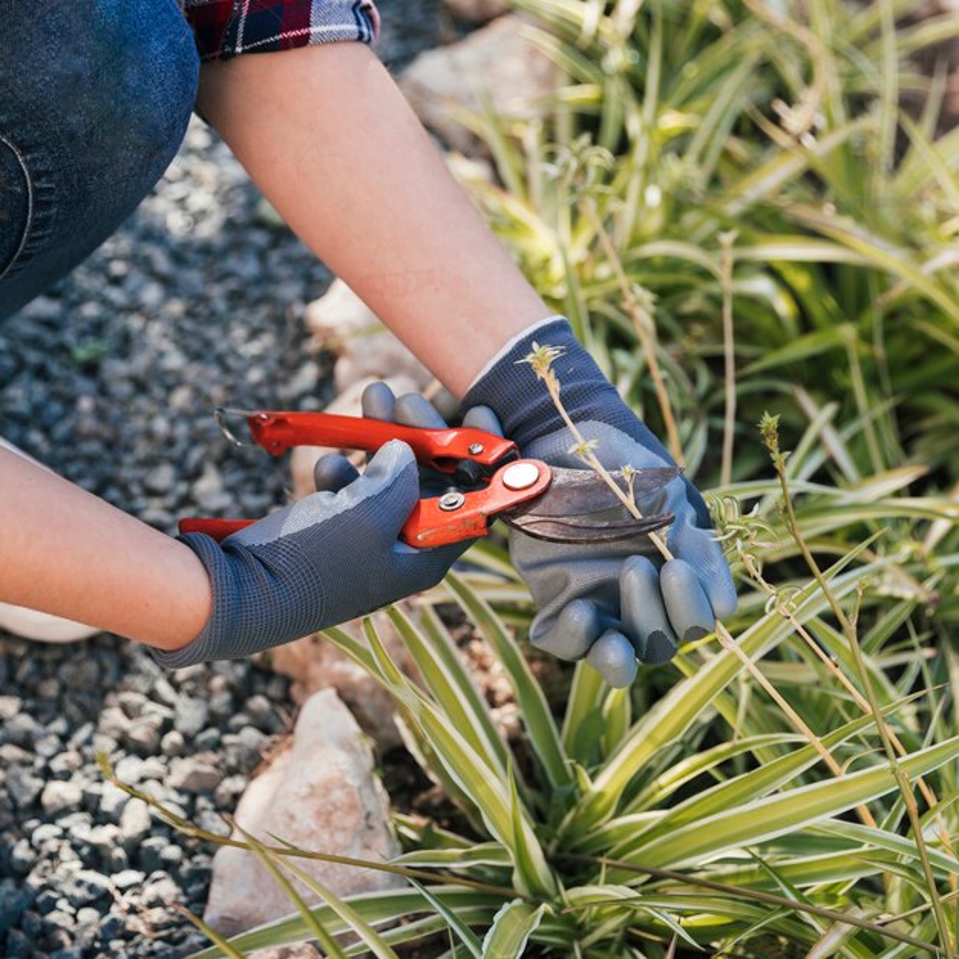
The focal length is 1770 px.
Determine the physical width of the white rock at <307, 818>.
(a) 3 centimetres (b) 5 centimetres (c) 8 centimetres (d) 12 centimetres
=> (d) 12 centimetres
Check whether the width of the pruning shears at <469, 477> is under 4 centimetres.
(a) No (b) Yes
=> (a) No
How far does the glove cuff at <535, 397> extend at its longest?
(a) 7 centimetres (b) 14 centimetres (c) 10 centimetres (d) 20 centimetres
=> (c) 10 centimetres
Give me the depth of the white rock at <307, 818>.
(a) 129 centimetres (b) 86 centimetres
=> (b) 86 centimetres
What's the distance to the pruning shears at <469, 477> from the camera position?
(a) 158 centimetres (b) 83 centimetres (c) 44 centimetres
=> (b) 83 centimetres
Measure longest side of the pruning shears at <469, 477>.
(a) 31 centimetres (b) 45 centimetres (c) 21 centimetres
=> (c) 21 centimetres
